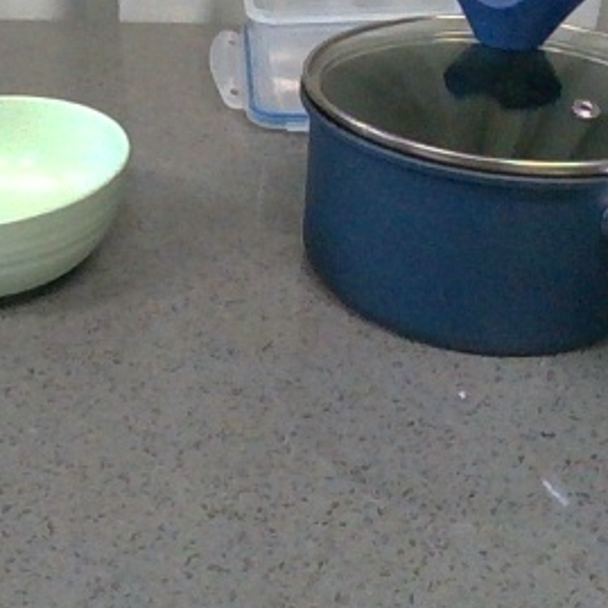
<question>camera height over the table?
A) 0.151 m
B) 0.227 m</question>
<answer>B</answer>
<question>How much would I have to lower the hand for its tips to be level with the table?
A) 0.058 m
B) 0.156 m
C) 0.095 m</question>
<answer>B</answer>
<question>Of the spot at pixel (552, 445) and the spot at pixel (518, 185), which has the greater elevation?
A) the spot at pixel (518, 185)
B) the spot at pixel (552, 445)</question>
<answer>A</answer>
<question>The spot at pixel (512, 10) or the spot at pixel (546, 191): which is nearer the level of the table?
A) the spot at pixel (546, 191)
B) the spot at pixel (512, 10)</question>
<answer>A</answer>
